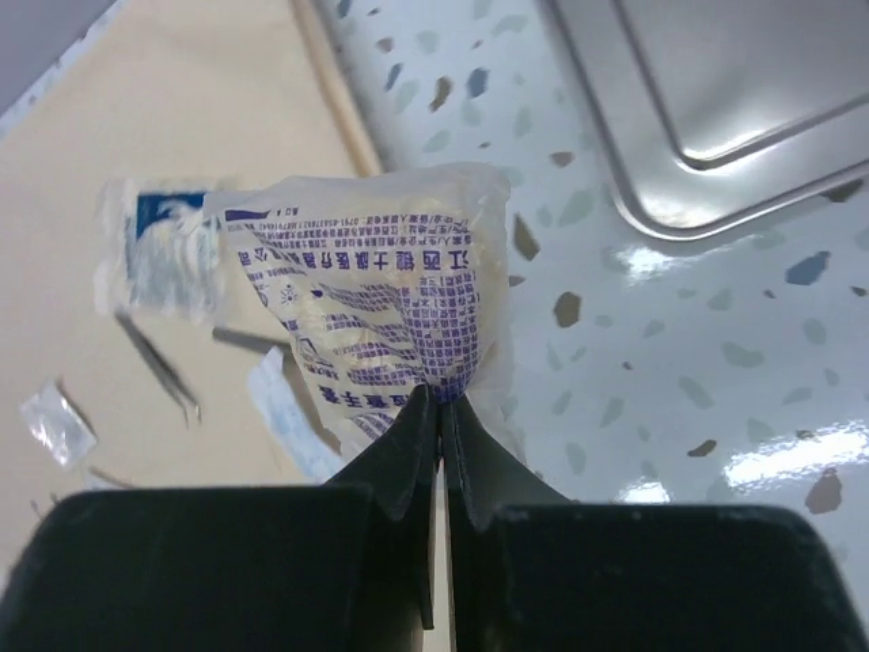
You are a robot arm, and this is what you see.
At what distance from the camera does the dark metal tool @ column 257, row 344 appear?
36 centimetres
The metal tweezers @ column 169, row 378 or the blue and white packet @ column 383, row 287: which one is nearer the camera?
the blue and white packet
